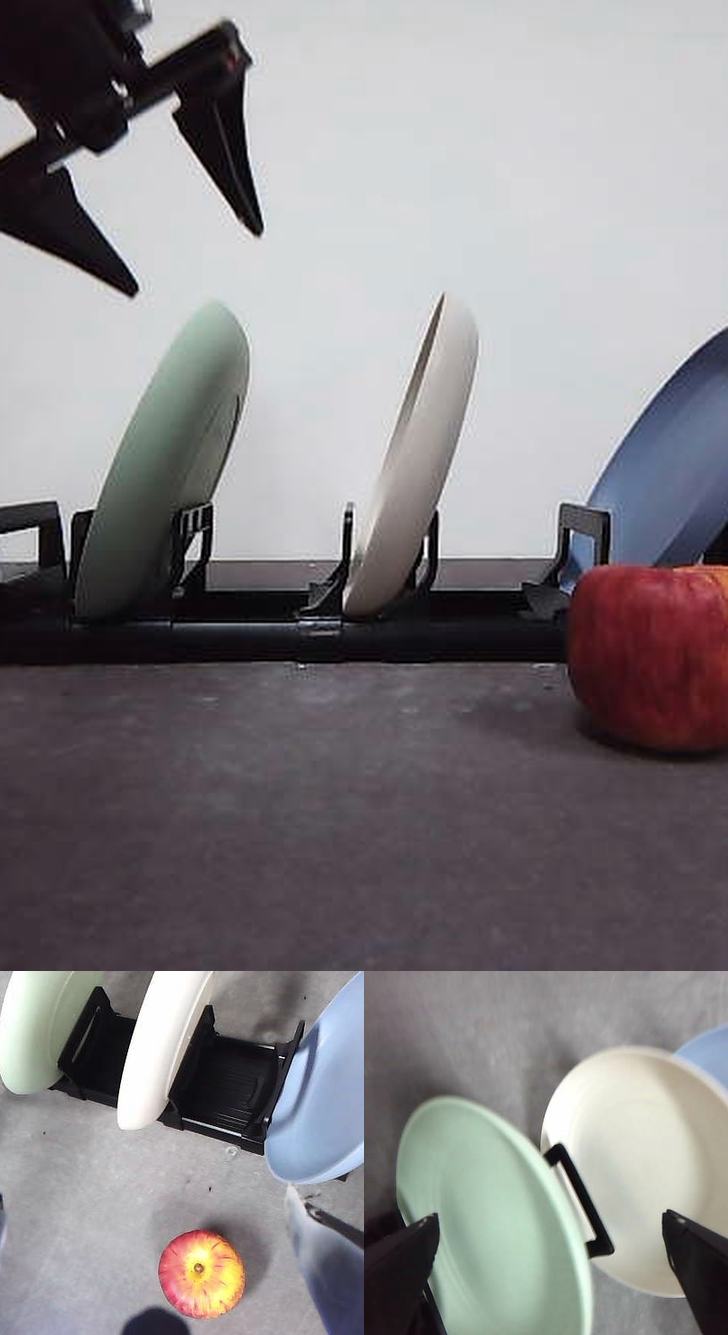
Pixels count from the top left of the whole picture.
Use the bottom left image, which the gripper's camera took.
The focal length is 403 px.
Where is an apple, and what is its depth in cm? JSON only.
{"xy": [203, 1275], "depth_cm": 32.5}
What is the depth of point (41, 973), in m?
0.344
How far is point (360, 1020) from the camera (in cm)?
34.2
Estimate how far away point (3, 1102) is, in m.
0.530
